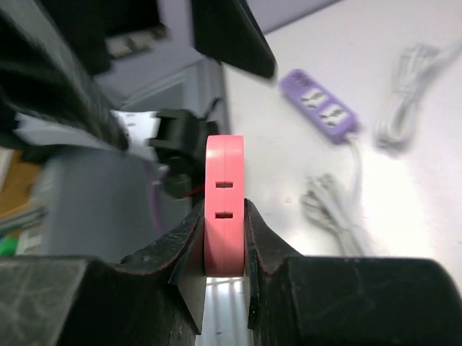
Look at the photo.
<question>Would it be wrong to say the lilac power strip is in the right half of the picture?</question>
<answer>no</answer>
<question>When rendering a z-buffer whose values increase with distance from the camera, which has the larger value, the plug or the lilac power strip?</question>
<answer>the lilac power strip</answer>
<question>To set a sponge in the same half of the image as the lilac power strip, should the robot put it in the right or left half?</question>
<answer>right</answer>
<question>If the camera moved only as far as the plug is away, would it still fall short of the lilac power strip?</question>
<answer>yes</answer>
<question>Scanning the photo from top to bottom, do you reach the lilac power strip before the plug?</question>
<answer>yes</answer>
